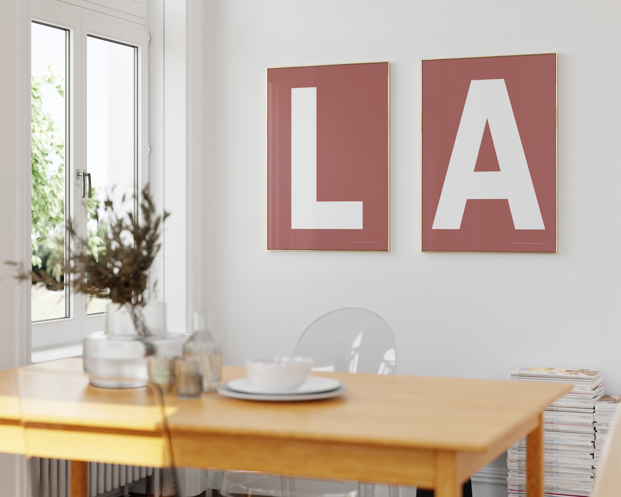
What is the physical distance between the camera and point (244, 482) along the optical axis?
2.06 metres

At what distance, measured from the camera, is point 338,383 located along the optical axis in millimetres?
1939

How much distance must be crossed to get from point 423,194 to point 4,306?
1.75 meters

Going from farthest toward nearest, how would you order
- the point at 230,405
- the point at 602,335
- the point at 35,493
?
the point at 602,335
the point at 230,405
the point at 35,493

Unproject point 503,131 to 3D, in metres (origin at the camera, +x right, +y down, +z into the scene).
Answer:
(0.82, -0.50, 3.12)

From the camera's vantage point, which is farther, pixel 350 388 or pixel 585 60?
pixel 585 60

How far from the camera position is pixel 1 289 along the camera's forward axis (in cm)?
237

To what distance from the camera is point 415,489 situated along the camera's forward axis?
302 centimetres

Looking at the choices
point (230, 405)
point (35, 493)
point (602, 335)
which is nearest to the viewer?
point (35, 493)

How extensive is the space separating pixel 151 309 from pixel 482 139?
1.73 m

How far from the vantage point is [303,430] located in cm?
152

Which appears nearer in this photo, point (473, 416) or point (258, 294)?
point (473, 416)

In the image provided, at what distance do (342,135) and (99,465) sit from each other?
1.76 meters

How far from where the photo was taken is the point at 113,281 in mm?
1918

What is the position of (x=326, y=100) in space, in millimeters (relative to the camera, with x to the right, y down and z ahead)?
(73, -677, 3367)

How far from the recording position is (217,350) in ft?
6.32

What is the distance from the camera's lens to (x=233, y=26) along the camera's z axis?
11.7 feet

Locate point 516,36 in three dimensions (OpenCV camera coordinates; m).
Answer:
(0.87, -0.90, 3.13)

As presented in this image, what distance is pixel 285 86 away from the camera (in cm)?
344

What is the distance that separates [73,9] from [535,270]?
2.22 metres

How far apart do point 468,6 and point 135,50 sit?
1.54m

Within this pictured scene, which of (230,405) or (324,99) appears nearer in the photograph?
(230,405)

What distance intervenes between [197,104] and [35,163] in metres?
0.88
